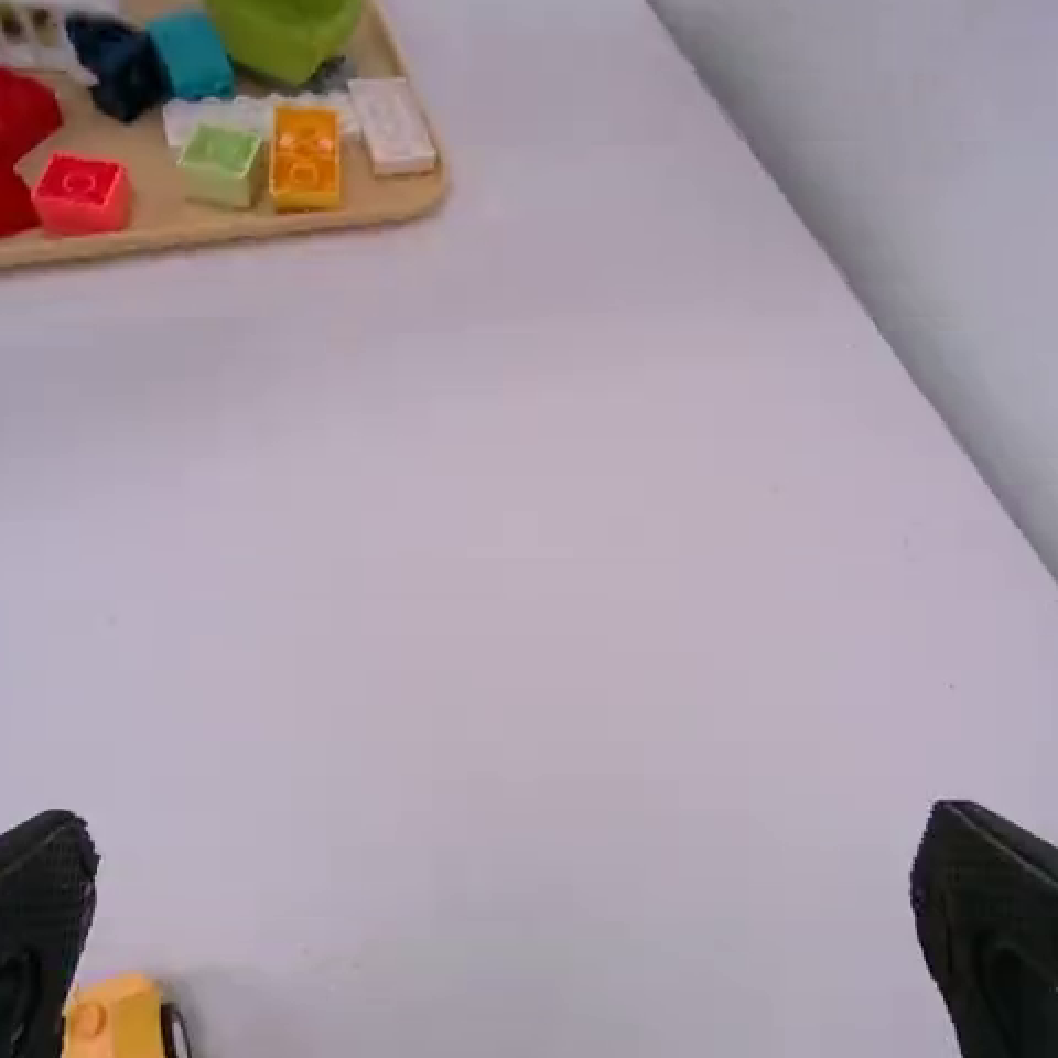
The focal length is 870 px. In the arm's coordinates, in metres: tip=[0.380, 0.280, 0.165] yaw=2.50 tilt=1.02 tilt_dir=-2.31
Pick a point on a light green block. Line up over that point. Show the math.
Light green block: at (221, 159)
Spot straight below the gripper: (413, 998)
Gap right in the image ≈ -0.109 m
Gap up in the image ≈ 0.345 m
Image right, in the arm's axes = (cos(yaw), sin(yaw)) = (cos(2.50), sin(2.50)) = (-0.801, 0.598)
Image up, in the arm's axes = (-sin(yaw), cos(yaw)) = (-0.598, -0.801)
Move = gap right × image right + gap up × image up = -0.109 × (-0.801, 0.598) + 0.345 × (-0.598, -0.801) = (-0.119, -0.342) m
New position = tip + move = (0.380, 0.280) + (-0.119, -0.342) = (0.261, -0.062) m
Distance to move = √((-0.119)² + (-0.342)²) = 0.362 m
Lined up already (within 0.02 m)? 0.362 ≥ 0.02, so no
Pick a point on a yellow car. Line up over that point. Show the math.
Yellow car: at (122, 1015)
Spot straight below the gripper: (413, 998)
Gap right in the image ≈ -0.080 m
Gap up in the image ≈ -0.007 m
Image right, in the arm's axes = (cos(yaw), sin(yaw)) = (cos(2.50), sin(2.50)) = (-0.801, 0.598)
Image up, in the arm's axes = (-sin(yaw), cos(yaw)) = (-0.598, -0.801)
Move = gap right × image right + gap up × image up = -0.080 × (-0.801, 0.598) + (-0.007) × (-0.598, -0.801) = (0.068, -0.042) m
New position = tip + move = (0.380, 0.280) + (0.068, -0.042) = (0.448, 0.238) m
Distance to move = √(0.068² + (-0.042)²) = 0.080 m
Lined up already (within 0.02 m)? 0.080 ≥ 0.02, so no
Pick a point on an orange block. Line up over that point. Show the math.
Orange block: at (305, 177)
Spot straight below the gripper: (413, 998)
Gap right in the image ≈ -0.070 m
Gap up in the image ≈ 0.343 m
Image right, in the arm's axes = (cos(yaw), sin(yaw)) = (cos(2.50), sin(2.50)) = (-0.801, 0.598)
Image up, in the arm's axes = (-sin(yaw), cos(yaw)) = (-0.598, -0.801)
Move = gap right × image right + gap up × image up = -0.070 × (-0.801, 0.598) + 0.343 × (-0.598, -0.801) = (-0.149, -0.317) m
New position = tip + move = (0.380, 0.280) + (-0.149, -0.317) = (0.231, -0.037) m
Distance to move = √((-0.149)² + (-0.317)²) = 0.350 m
Lined up already (within 0.02 m)? 0.350 ≥ 0.02, so no
